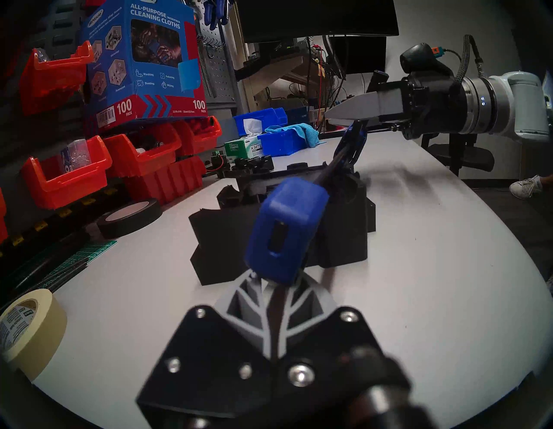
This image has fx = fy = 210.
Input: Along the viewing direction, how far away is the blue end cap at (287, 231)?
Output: About 8.7 cm
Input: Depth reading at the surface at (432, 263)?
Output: About 13.6 cm
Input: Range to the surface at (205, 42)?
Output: About 65.9 cm
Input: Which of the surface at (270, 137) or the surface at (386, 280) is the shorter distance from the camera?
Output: The surface at (386, 280)
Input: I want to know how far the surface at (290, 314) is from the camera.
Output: About 8.2 cm
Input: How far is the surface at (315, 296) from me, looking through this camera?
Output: About 8.9 cm
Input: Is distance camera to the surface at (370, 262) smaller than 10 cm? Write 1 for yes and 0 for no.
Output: 0
